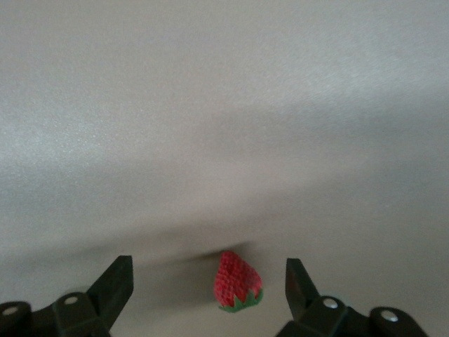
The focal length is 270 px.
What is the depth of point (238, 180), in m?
0.18
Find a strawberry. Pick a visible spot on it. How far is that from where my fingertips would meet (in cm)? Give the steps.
Where the fingertips would meet: at (209, 274), depth ≈ 16.4 cm
Strawberry: at (237, 286), depth ≈ 16.5 cm
Forward = object depth - fingertip depth = 16.5 - 16.4 = 0.1 cm
Right of the fingertips ≈ 1.7 cm
Down from the fingertips ≈ 0.7 cm
Distance = √(forward² + right² + down²) = √(0.1² + 1.7² + 0.7²) = 1.8 cm
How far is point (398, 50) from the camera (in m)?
0.18
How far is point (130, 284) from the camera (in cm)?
15.0
